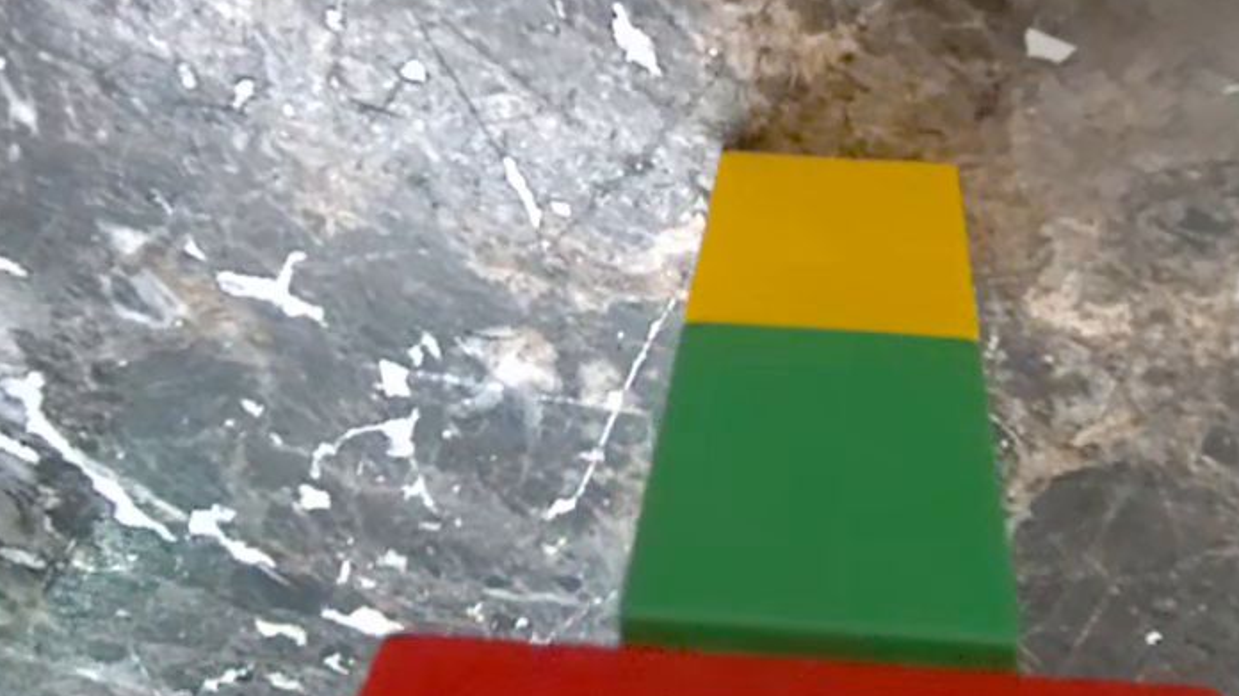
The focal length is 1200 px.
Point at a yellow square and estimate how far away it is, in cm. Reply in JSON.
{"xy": [830, 239], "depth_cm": 14.2}
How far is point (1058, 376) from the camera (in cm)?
17.4
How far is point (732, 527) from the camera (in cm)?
10.3
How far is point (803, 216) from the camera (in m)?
0.14
